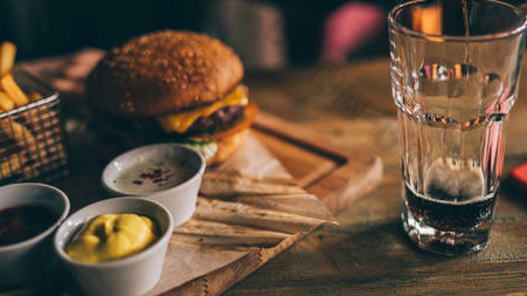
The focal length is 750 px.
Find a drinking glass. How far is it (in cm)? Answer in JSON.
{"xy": [453, 114], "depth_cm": 39.5}
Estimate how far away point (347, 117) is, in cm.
55.1
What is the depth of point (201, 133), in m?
0.49
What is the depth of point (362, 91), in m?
0.58
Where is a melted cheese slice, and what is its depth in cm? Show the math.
Location: (201, 111)
Edges: (161, 128), (247, 93)
Apparent size = √((247 − 161)² + (128 − 93)²) = 93 px
True size ≈ 5.9 cm
Distance = focal length × true size / apparent size = 750 × 5.9 / 93 = 47.6 cm
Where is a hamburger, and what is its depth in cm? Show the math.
Location: (173, 93)
Edges: (89, 75), (256, 111)
Apparent size = √((256 − 89)² + (111 − 75)²) = 171 px
True size ≈ 11.0 cm
Distance = focal length × true size / apparent size = 750 × 11.0 / 171 = 48.2 cm
